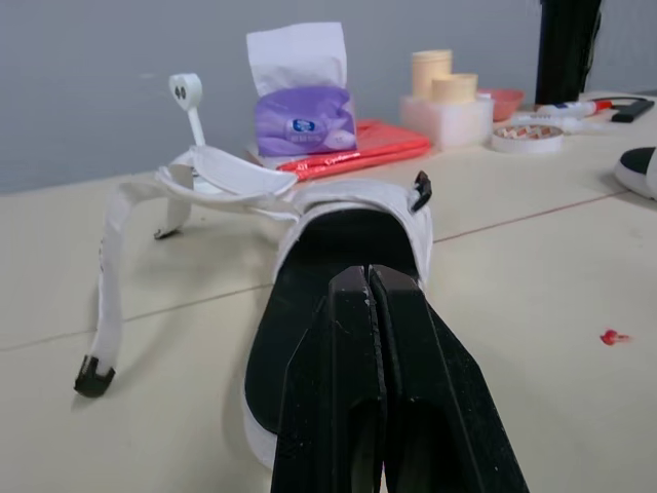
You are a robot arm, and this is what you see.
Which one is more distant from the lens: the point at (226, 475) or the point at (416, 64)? The point at (416, 64), by depth.
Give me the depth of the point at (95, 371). Depth: 18.6 cm.
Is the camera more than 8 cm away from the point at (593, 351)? Yes
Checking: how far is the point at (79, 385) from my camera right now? 18.2 cm or so.
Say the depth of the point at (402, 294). Roughly 7.3 cm.
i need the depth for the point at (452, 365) 6.4 cm, roughly.
